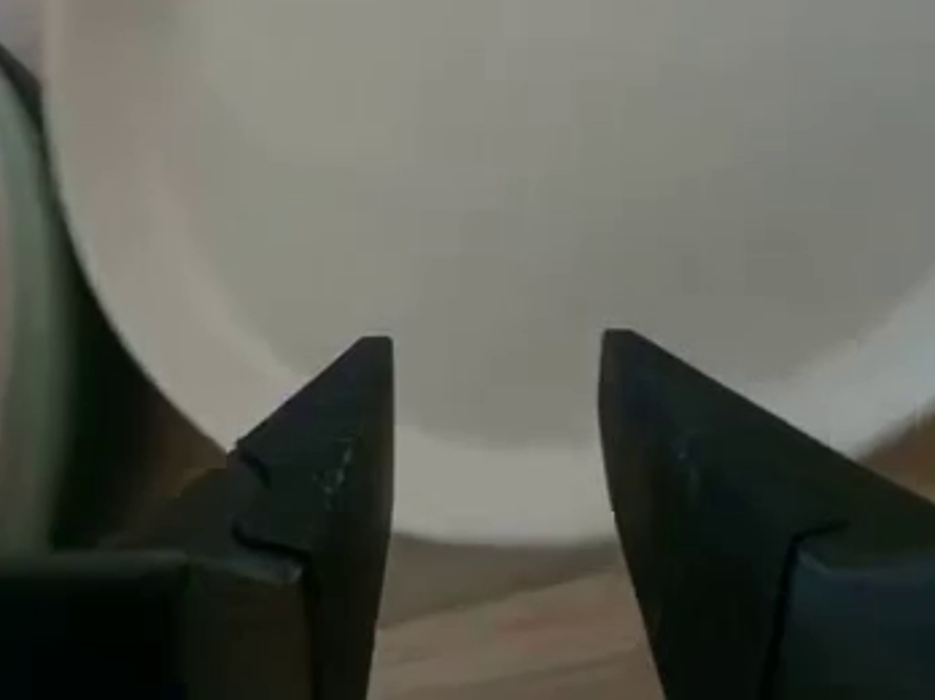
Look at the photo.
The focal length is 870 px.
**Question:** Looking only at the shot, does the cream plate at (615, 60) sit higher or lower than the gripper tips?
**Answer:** higher

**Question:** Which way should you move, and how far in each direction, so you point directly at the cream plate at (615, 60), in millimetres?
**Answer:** 27 mm right, 27 mm up

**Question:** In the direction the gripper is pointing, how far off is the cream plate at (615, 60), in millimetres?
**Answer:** 66 mm

